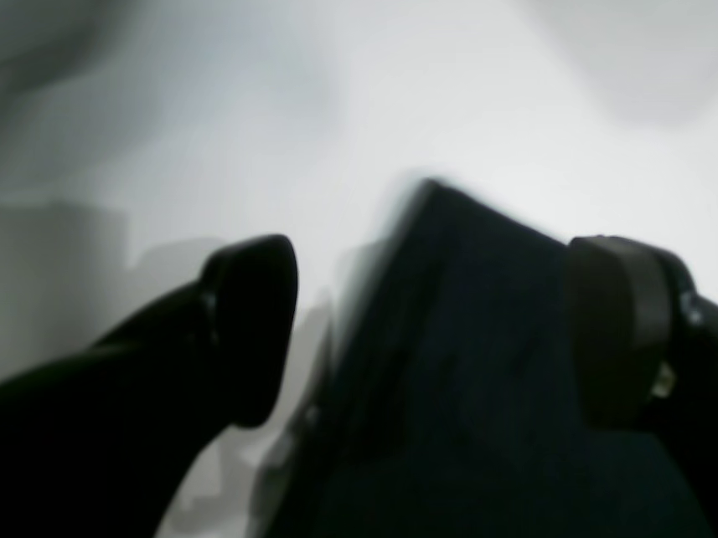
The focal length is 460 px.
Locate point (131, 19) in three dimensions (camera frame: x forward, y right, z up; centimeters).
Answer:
(18.2, -8.2, 9.2)

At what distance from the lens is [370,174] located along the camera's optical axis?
0.18 m

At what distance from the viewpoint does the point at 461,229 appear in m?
0.17

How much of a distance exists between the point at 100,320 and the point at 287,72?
117 millimetres

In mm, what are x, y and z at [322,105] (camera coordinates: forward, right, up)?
(182, -13, 64)

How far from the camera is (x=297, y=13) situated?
0.18 meters

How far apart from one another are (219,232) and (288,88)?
0.202ft

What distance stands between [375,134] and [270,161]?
42mm

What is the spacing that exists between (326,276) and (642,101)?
0.507 feet

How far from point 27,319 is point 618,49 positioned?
257mm

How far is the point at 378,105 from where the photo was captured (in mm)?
182

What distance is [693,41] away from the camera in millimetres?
178

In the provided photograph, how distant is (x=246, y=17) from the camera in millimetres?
181

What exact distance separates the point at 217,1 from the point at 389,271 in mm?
120

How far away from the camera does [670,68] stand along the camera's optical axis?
17.9 centimetres

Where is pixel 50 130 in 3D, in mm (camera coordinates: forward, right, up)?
(185, -110, 50)

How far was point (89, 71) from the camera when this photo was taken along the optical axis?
0.18 metres

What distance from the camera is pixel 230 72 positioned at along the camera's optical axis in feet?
0.60
